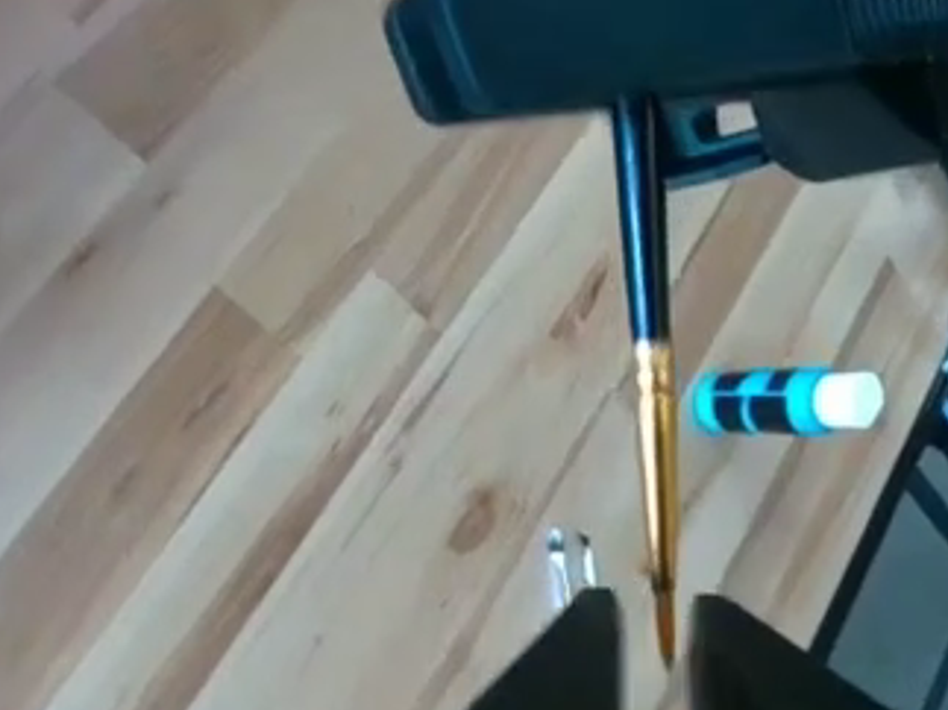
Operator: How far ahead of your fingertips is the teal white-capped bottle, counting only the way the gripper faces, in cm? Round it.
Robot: 37 centimeters
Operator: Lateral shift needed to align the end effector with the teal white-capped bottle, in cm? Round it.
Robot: right 9 centimeters
